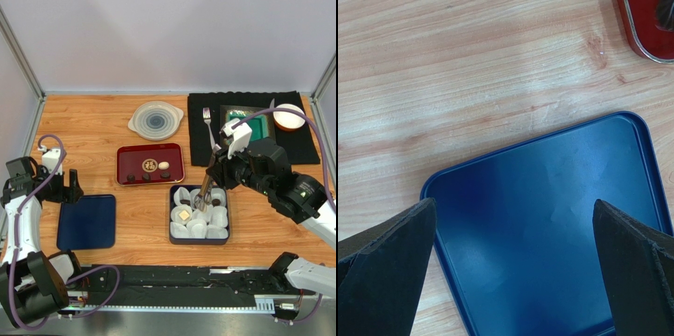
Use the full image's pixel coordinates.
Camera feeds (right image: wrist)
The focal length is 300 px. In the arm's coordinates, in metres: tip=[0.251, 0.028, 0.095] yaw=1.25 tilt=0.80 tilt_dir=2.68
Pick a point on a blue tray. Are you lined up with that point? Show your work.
Blue tray: pixel (564, 266)
Spot straight below the gripper: (499, 185)
Error right in the picture ~ 0.056 m
Error up in the picture ~ -0.069 m
Picture right, in the arm's axes = (cos(yaw), sin(yaw)) = (cos(1.25), sin(1.25)) = (0.315, 0.949)
Picture up, in the arm's axes = (-sin(yaw), cos(yaw)) = (-0.949, 0.315)
Move = error right * picture right + error up * picture up = 0.056 * (0.315, 0.949) + (-0.069) * (-0.949, 0.315) = (0.083, 0.031) m
Target = tip + move = (0.251, 0.028) + (0.083, 0.031) = (0.334, 0.059) m
Length of the move = sqrt(0.083**2 + 0.031**2) = 0.089 m
Lined up (within 0.02 m)? 0.089 >= 0.02, so no
